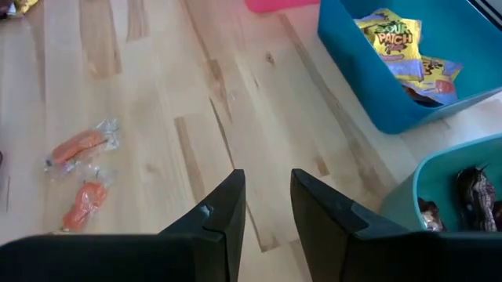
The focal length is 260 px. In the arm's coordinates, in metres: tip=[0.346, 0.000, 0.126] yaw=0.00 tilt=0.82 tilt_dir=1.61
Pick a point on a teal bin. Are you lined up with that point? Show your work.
Teal bin: at (429, 184)
Where the gripper would land, going straight down: (268, 227)
Offset right in the picture ≈ 0.149 m
Offset up in the picture ≈ 0.035 m
Picture right, in the arm's axes = (cos(yaw), sin(yaw)) = (cos(0.00), sin(0.00)) = (1.000, 0.000)
Picture up, in the arm's axes = (-sin(yaw), cos(yaw)) = (0.000, 1.000)
Move = offset right · picture right + offset up · picture up = 0.149 · (1.000, 0.000) + 0.035 · (0.000, 1.000) = (0.149, 0.035) m
Target = tip + move = (0.346, 0.000) + (0.149, 0.035) = (0.495, 0.035) m
Length of the move = √(0.149² + 0.035²) = 0.153 m
Lined up (within 0.02 m)? 0.153 ≥ 0.02, so no
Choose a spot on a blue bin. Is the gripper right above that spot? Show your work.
Blue bin: at (460, 36)
Where the gripper would land, going straight down: (268, 227)
Offset right in the picture ≈ 0.209 m
Offset up in the picture ≈ 0.185 m
Picture right, in the arm's axes = (cos(yaw), sin(yaw)) = (cos(0.00), sin(0.00)) = (1.000, 0.000)
Picture up, in the arm's axes = (-sin(yaw), cos(yaw)) = (0.000, 1.000)
Move = offset right · picture right + offset up · picture up = 0.209 · (1.000, 0.000) + 0.185 · (0.000, 1.000) = (0.209, 0.185) m
Target = tip + move = (0.346, 0.000) + (0.209, 0.185) = (0.555, 0.185) m
Length of the move = √(0.209² + 0.185²) = 0.279 m
Lined up (within 0.02 m)? 0.279 ≥ 0.02, so no
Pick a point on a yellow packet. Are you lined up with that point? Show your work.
Yellow packet: at (434, 88)
Where the gripper would land, going straight down: (268, 227)
Offset right in the picture ≈ 0.173 m
Offset up in the picture ≈ 0.129 m
Picture right, in the arm's axes = (cos(yaw), sin(yaw)) = (cos(0.00), sin(0.00)) = (1.000, 0.000)
Picture up, in the arm's axes = (-sin(yaw), cos(yaw)) = (0.000, 1.000)
Move = offset right · picture right + offset up · picture up = 0.173 · (1.000, 0.000) + 0.129 · (0.000, 1.000) = (0.173, 0.129) m
Target = tip + move = (0.346, 0.000) + (0.173, 0.129) = (0.519, 0.129) m
Length of the move = √(0.173² + 0.129²) = 0.216 m
Lined up (within 0.02 m)? 0.216 ≥ 0.02, so no
